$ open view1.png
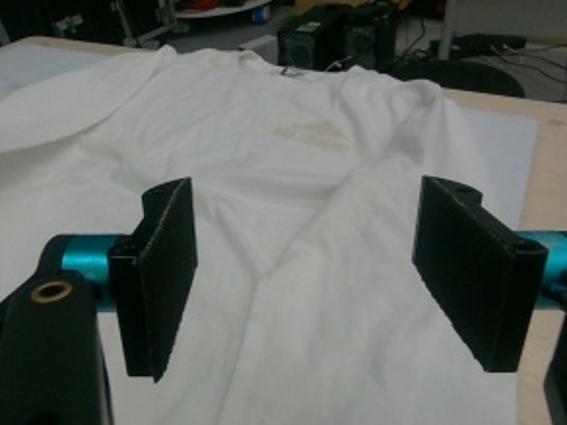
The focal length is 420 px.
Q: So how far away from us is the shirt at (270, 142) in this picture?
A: 393 mm
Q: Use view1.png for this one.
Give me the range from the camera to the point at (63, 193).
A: 356 mm
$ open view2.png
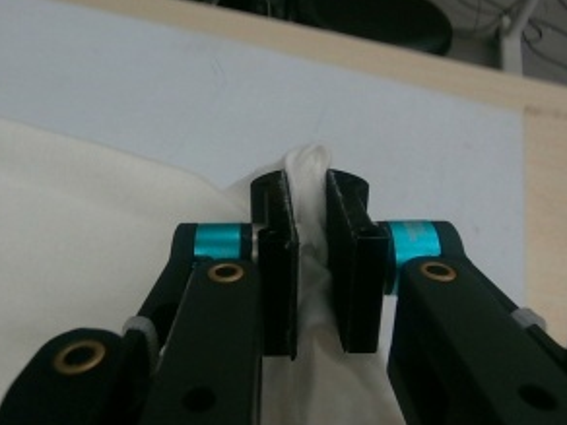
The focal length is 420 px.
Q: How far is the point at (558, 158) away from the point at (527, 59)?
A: 1636 mm
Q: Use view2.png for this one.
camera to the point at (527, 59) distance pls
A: 1645 mm
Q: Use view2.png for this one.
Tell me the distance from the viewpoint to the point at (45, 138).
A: 241 mm
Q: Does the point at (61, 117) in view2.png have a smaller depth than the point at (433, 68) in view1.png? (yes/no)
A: yes
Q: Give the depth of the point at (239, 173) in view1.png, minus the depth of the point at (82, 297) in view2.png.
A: 174 mm
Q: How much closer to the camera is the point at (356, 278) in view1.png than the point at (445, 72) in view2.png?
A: 94 mm
